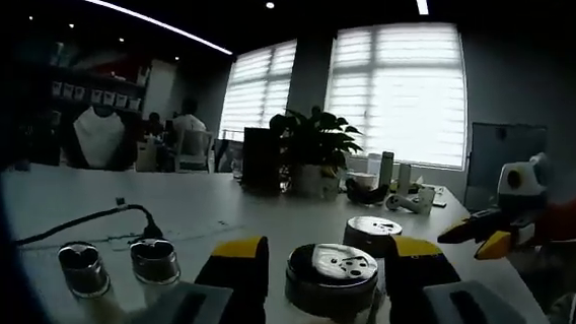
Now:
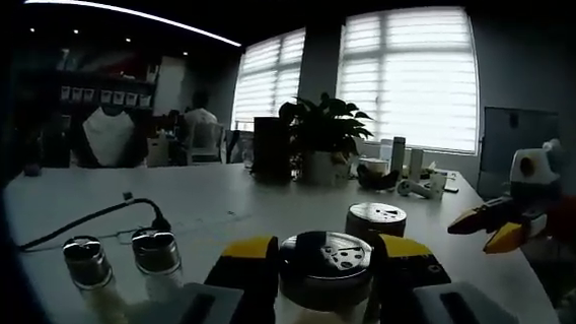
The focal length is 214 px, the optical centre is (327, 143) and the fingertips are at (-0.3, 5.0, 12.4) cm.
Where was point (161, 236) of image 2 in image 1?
[160, 245]
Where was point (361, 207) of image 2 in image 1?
[359, 220]
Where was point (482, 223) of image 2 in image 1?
[471, 233]
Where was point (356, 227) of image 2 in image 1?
[354, 239]
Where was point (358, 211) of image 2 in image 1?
[356, 224]
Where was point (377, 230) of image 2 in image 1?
[373, 242]
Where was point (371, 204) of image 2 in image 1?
[367, 218]
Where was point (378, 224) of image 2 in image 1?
[375, 237]
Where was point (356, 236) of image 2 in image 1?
[355, 247]
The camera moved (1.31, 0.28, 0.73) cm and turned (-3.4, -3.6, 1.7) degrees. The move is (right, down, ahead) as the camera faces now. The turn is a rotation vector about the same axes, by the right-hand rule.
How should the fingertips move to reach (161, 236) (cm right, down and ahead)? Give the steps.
Match in image 1: (160, 245)
Lens distortion: too large to triangulate
Estimated depth ≈ 12.9 cm
Right of the camera ≈ -14.4 cm
Down from the camera ≈ 8.1 cm
Offset = (right, down, depth) - fingertips = (-14.4, 8.1, 12.9) - (-0.3, 5.0, 12.4) = (-14.1, 3.1, 0.5) cm
Between the fingers? no
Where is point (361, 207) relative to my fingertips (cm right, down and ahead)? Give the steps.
Match in image 1: (359, 220)
Lens distortion: too large to triangulate
Estimated depth ≈ 18.9 cm
Right of the camera ≈ 3.1 cm
Down from the camera ≈ 5.9 cm
Offset = (right, down, depth) - fingertips = (3.1, 5.9, 18.9) - (-0.3, 5.0, 12.4) = (3.4, 0.9, 6.5) cm
Between the fingers? no
